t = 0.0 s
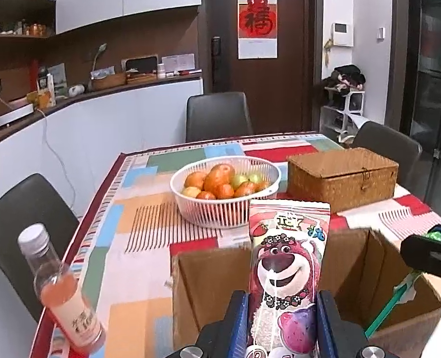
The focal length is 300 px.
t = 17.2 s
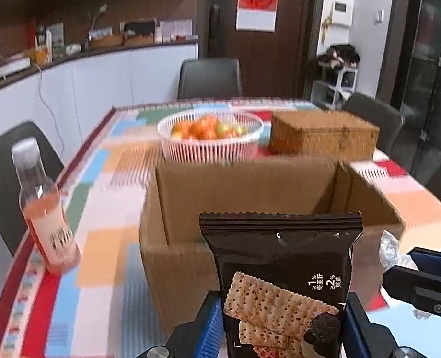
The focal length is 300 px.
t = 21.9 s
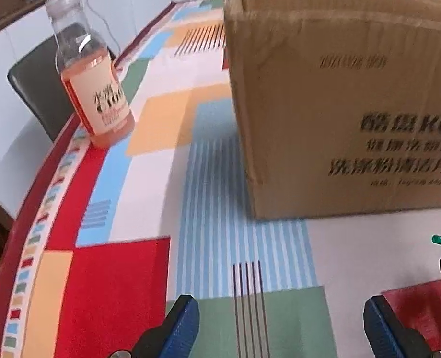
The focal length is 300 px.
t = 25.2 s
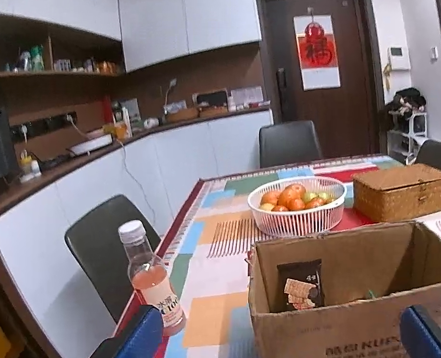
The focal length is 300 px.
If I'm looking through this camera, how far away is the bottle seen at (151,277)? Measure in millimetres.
about 424 millimetres
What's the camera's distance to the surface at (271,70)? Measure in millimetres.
about 2393 millimetres
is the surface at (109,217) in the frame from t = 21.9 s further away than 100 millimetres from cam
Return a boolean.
true
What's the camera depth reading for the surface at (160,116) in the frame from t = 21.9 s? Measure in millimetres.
about 366 millimetres
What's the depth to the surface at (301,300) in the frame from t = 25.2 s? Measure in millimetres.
about 337 millimetres
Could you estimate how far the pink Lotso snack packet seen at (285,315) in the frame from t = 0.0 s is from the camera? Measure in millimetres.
about 102 millimetres
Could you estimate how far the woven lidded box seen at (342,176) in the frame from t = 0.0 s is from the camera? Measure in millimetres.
about 595 millimetres
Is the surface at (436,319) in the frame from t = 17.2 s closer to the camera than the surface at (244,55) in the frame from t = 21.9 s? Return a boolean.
false
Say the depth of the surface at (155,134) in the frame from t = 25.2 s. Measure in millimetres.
about 2173 millimetres
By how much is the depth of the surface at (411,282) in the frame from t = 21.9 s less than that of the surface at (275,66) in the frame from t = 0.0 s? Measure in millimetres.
2223 millimetres
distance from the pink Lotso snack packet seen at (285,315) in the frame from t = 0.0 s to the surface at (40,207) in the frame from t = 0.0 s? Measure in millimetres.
about 937 millimetres
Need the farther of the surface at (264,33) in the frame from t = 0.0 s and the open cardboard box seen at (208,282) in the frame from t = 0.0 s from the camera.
the surface at (264,33) in the frame from t = 0.0 s
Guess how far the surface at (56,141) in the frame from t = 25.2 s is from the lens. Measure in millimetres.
about 1641 millimetres
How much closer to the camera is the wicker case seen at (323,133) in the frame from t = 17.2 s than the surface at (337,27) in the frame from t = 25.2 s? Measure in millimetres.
1584 millimetres
